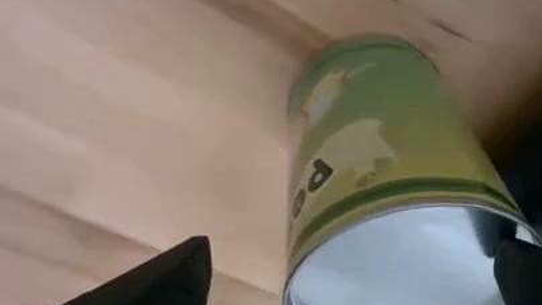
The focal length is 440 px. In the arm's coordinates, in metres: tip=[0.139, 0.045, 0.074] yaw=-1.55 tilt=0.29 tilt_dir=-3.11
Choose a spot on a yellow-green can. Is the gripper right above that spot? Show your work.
Yellow-green can: pixel (383, 188)
Spot straight below the gripper: (361, 251)
Error right in the image ≈ 0.003 m
Error up in the image ≈ 0.021 m
Image right, in the arm's axes = (cos(yaw), sin(yaw)) = (cos(-1.55), sin(-1.55)) = (0.021, -1.000)
Image up, in the arm's axes = (-sin(yaw), cos(yaw)) = (1.000, 0.021)
Move = error right × image right + error up × image up = 0.003 × (0.021, -1.000) + 0.021 × (1.000, 0.021) = (0.021, -0.003) m
Goal = tip + move = (0.139, 0.045) + (0.021, -0.003) = (0.160, 0.042) m
Distance to move = √(0.021² + (-0.003)²) = 0.021 m
Lined up (within 0.02 m)? 0.021 ≥ 0.02, so no
